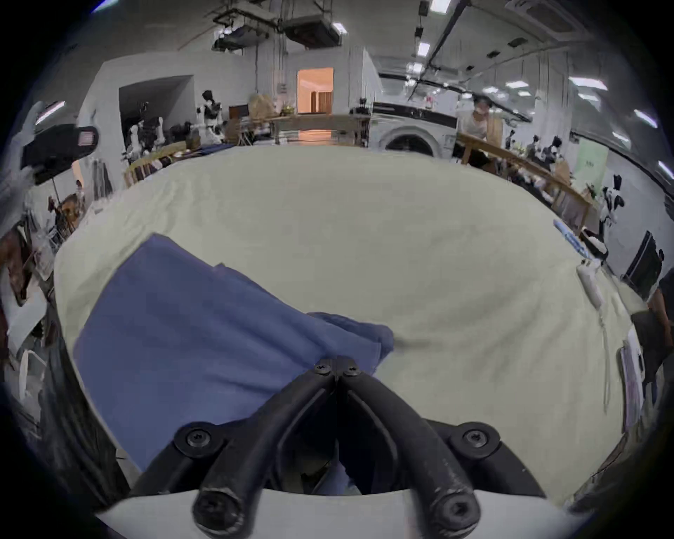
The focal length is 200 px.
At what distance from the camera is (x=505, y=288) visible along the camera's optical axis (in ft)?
0.553

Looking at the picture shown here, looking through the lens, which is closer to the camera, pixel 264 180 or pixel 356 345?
pixel 356 345

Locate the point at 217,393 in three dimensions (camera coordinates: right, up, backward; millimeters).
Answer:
(-82, -85, -103)

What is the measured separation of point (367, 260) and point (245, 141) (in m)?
4.874

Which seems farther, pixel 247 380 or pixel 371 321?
pixel 371 321

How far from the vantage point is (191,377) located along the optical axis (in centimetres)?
10.6

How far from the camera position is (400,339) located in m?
0.132

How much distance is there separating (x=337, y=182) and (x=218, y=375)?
0.362m

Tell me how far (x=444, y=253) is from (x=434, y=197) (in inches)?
7.55

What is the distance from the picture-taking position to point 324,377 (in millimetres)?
80

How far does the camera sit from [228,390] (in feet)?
0.348

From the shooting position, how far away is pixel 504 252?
0.218 meters

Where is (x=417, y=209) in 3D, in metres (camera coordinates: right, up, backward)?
(0.126, 0.094, -0.287)

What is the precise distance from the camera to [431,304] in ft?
0.510

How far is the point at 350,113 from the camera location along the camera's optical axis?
210.3 centimetres

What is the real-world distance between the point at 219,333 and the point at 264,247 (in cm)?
10.6

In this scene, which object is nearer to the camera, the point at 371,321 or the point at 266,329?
the point at 266,329

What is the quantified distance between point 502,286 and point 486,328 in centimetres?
7.3

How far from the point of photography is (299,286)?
0.547ft

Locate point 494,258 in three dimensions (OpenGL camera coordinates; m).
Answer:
(0.203, 0.015, -0.206)

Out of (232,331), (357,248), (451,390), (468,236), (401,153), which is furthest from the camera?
(401,153)

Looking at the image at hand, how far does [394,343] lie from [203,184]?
1.727 ft

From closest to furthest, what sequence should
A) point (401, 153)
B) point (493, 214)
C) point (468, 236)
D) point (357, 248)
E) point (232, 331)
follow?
point (232, 331) < point (357, 248) < point (468, 236) < point (493, 214) < point (401, 153)
